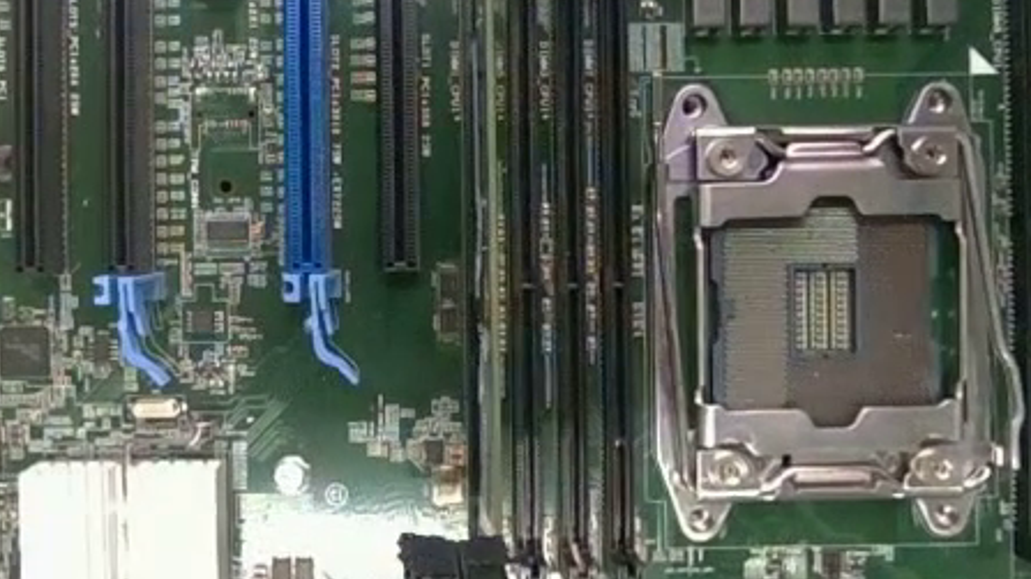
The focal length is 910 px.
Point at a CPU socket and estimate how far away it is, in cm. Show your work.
Location: (831, 333)
Endpoints: (833, 128), (837, 498)
Size in the image = √((837 - 833)² + (498 - 128)²) = 370 px
True size ≈ 8.2 cm
Distance = focal length · true size / size in the image = 910 · 8.2 / 370 = 20.2 cm
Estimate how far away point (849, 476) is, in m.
0.201
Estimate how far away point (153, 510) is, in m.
0.202
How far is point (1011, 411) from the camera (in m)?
0.200
